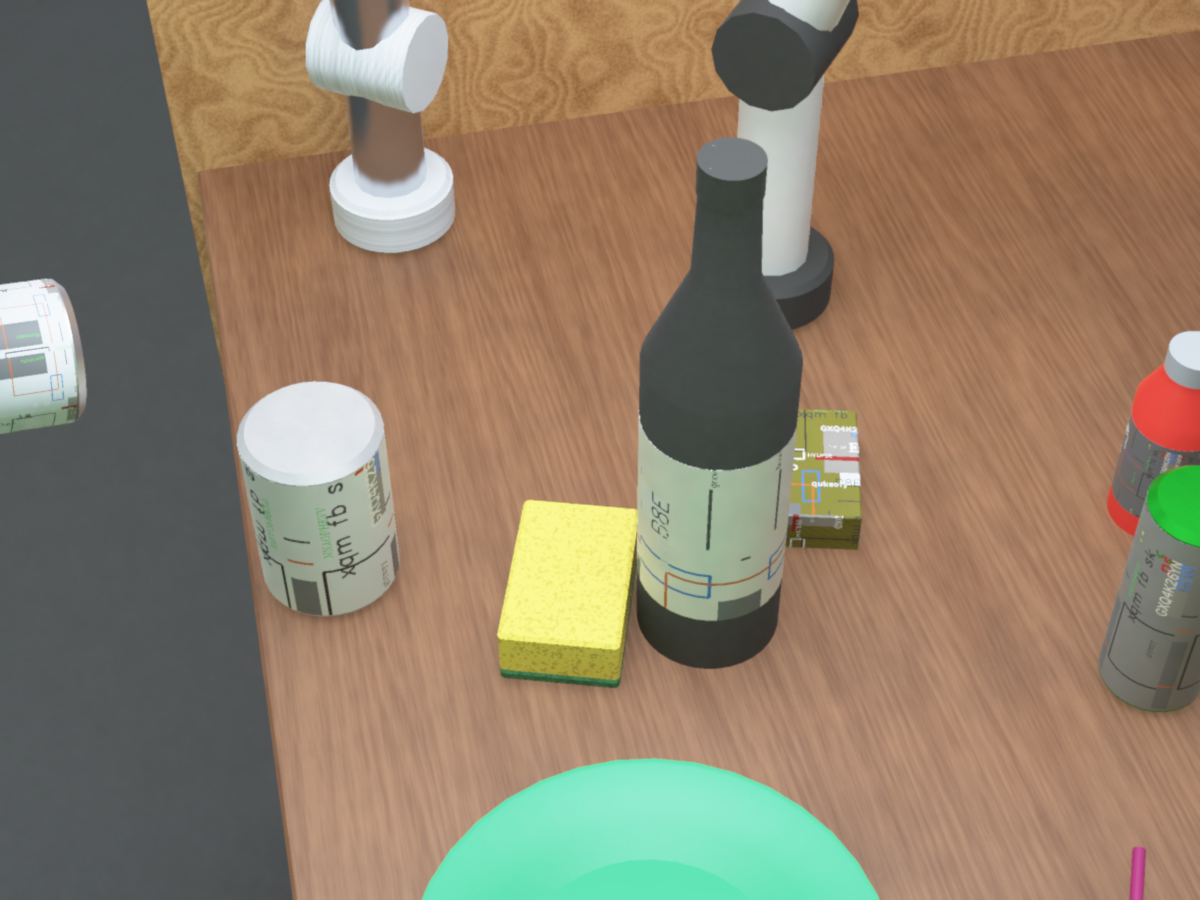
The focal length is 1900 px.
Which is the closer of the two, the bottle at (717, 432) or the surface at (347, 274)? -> the bottle at (717, 432)
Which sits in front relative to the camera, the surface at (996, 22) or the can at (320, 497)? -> the can at (320, 497)
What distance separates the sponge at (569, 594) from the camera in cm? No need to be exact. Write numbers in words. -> ninety-eight centimetres
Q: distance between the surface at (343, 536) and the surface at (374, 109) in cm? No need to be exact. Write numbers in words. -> thirty-two centimetres
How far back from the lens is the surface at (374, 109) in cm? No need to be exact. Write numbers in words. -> one hundred sixteen centimetres
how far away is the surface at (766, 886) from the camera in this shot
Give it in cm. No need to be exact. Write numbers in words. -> eighty-nine centimetres
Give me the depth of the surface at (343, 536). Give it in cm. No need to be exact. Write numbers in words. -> ninety-seven centimetres
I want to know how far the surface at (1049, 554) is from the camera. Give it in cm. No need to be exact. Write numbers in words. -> one hundred four centimetres
